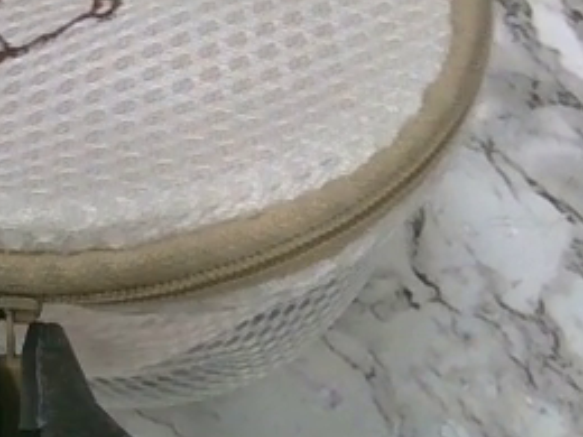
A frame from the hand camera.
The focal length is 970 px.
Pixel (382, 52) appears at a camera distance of 0.161 meters.
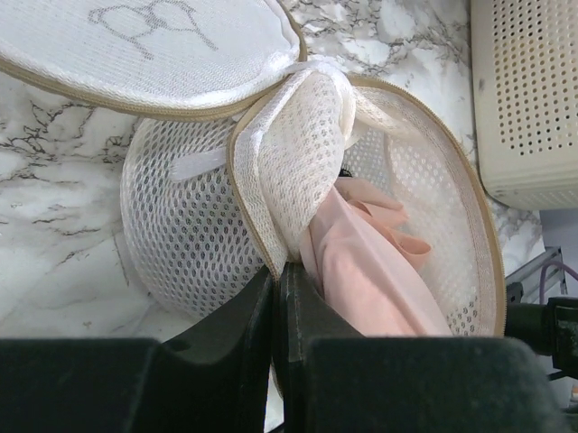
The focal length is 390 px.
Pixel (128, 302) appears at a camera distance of 0.215 meters.
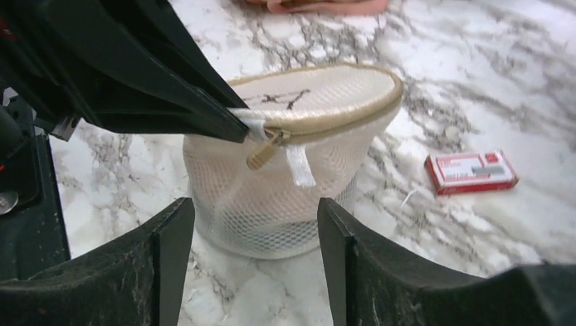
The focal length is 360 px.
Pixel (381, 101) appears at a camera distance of 0.209 meters.
